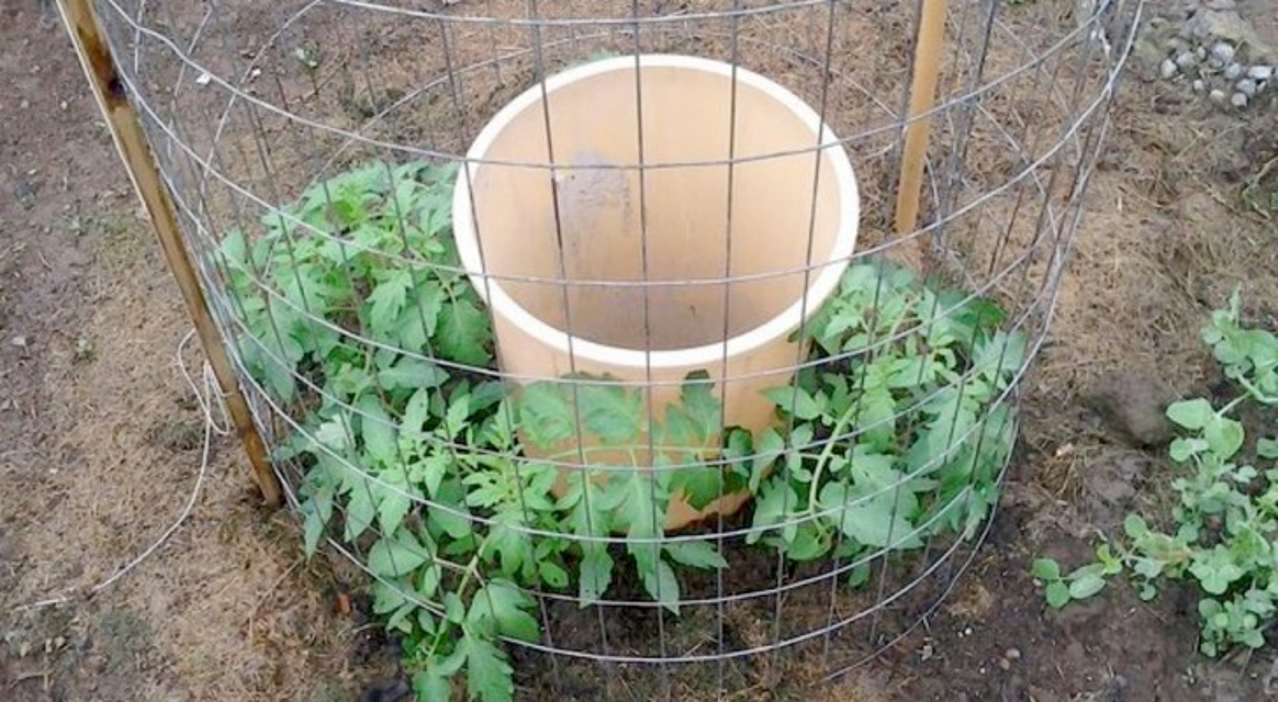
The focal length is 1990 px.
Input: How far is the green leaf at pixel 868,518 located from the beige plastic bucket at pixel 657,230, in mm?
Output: 346 mm.
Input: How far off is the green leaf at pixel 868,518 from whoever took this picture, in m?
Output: 1.435 m.
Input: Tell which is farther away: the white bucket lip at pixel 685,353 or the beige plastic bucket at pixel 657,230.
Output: The beige plastic bucket.
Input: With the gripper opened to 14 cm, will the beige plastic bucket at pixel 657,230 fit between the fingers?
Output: No.
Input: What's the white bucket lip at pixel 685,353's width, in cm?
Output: 28.9 cm.
